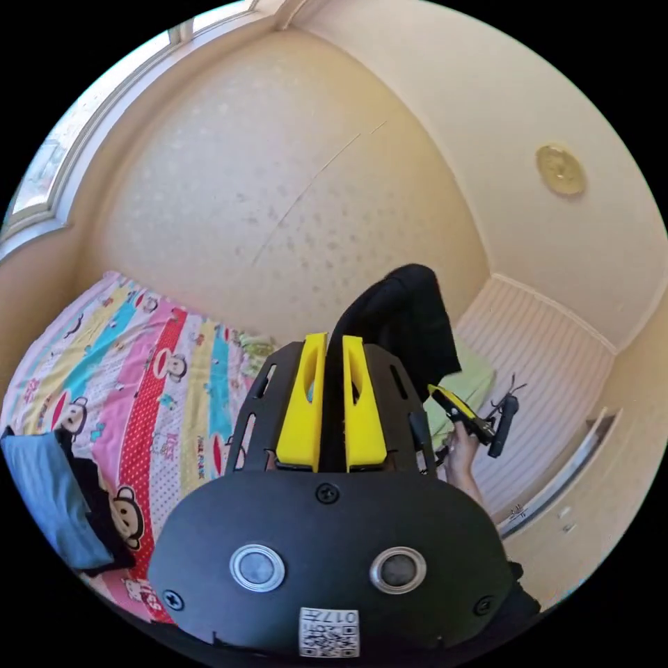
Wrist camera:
For my depth test, please say which of the spot at pixel (x=263, y=298) and the spot at pixel (x=496, y=282) is the farther object.
Options: the spot at pixel (x=263, y=298) | the spot at pixel (x=496, y=282)
=> the spot at pixel (x=496, y=282)
For my depth test, please say which of the spot at pixel (x=484, y=236) and the spot at pixel (x=261, y=316) is the farther object.
Options: the spot at pixel (x=484, y=236) | the spot at pixel (x=261, y=316)
=> the spot at pixel (x=484, y=236)
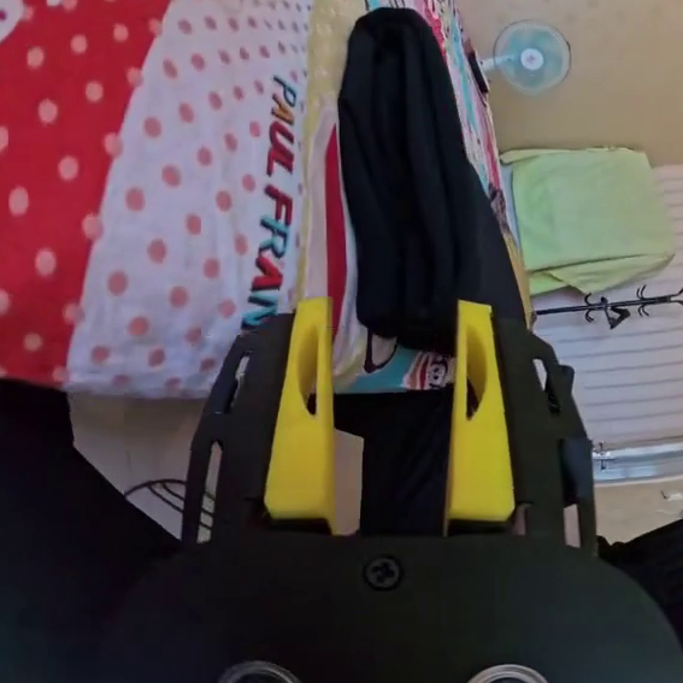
For my depth test, please say which of the spot at pixel (x=582, y=360) and the spot at pixel (x=374, y=127) is the farther object.
Options: the spot at pixel (x=374, y=127) | the spot at pixel (x=582, y=360)
=> the spot at pixel (x=582, y=360)
For my depth test, please say which of the spot at pixel (x=635, y=63) and the spot at pixel (x=164, y=60) is the farther object.
Options: the spot at pixel (x=164, y=60) | the spot at pixel (x=635, y=63)
=> the spot at pixel (x=635, y=63)
